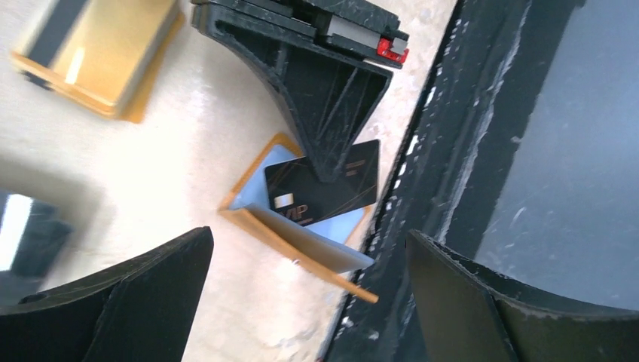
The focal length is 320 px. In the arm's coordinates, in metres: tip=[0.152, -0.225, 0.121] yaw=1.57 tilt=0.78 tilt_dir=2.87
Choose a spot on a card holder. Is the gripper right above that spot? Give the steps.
Card holder: at (311, 245)
Spot straight below the gripper: (282, 209)
Offset right in the image ≈ 0.015 m
Offset up in the image ≈ -0.020 m
Image right, in the arm's axes = (cos(yaw), sin(yaw)) = (cos(1.57), sin(1.57)) = (0.001, 1.000)
Image up, in the arm's axes = (-sin(yaw), cos(yaw)) = (-1.000, 0.001)
Move = offset right * image right + offset up * image up = 0.015 * (0.001, 1.000) + (-0.020) * (-1.000, 0.001) = (0.020, 0.015) m
Target = tip + move = (0.152, -0.225) + (0.020, 0.015) = (0.172, -0.210) m
Distance to move = sqrt(0.020^2 + 0.015^2) = 0.025 m
Lined up (within 0.02 m)? 0.025 >= 0.02, so no
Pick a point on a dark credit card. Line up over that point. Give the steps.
Dark credit card: at (309, 200)
Spot straight below the gripper: (282, 209)
Offset right in the image ≈ 0.018 m
Offset up in the image ≈ 0.006 m
Image right, in the arm's axes = (cos(yaw), sin(yaw)) = (cos(1.57), sin(1.57)) = (0.001, 1.000)
Image up, in the arm's axes = (-sin(yaw), cos(yaw)) = (-1.000, 0.001)
Move = offset right * image right + offset up * image up = 0.018 * (0.001, 1.000) + 0.006 * (-1.000, 0.001) = (-0.006, 0.018) m
Target = tip + move = (0.152, -0.225) + (-0.006, 0.018) = (0.146, -0.207) m
Distance to move = sqrt((-0.006)^2 + 0.018^2) = 0.019 m
Lined up to begin with (within 0.02 m)? 0.019 < 0.02, so yes
